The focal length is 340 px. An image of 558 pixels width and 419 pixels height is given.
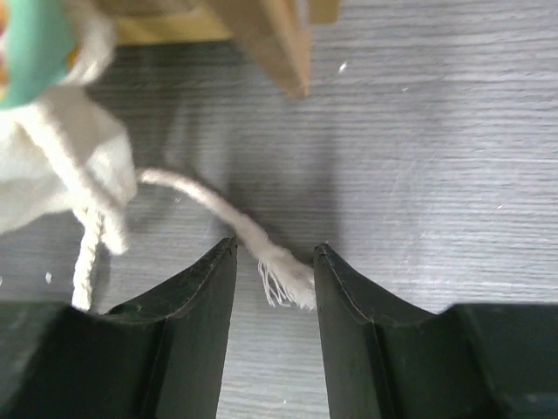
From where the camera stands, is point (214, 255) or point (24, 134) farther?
point (214, 255)

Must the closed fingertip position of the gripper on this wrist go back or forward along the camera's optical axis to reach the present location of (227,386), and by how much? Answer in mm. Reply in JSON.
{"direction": "forward", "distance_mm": 20}

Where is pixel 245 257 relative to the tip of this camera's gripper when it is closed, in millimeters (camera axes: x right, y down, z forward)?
(-13, 4, 7)

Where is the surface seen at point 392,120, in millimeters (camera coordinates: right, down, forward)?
(46, -36, 138)

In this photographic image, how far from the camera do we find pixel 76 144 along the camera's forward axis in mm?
74

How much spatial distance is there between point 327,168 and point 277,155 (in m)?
0.022

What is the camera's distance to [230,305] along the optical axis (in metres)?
0.133

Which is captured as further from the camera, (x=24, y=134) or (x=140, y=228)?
(x=140, y=228)

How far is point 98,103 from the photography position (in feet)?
0.499

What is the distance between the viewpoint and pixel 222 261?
11.9cm

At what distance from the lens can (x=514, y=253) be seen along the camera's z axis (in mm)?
142

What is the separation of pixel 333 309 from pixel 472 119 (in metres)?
0.097

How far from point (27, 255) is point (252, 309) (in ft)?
0.385

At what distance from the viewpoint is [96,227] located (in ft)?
0.512

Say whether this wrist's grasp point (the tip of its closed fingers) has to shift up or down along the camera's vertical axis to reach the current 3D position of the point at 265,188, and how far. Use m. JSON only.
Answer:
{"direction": "up", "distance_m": 0.027}

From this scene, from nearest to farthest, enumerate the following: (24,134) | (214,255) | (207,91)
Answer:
(24,134) < (214,255) < (207,91)

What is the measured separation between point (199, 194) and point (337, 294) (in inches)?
3.36

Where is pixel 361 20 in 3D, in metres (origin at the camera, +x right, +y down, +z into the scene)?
(0.032, -0.074, 0.133)

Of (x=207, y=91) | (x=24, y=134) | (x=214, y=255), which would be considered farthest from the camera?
(x=207, y=91)

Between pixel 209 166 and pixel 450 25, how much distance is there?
0.111 meters

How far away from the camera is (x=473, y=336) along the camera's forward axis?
0.112 feet

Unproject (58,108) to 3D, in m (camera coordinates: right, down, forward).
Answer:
(-0.043, -0.020, 0.066)

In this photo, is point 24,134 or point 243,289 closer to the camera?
point 24,134

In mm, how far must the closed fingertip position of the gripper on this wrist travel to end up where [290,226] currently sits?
13

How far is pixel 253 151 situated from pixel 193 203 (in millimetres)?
37

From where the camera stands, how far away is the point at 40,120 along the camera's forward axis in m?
0.063

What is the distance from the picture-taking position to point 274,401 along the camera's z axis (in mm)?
168
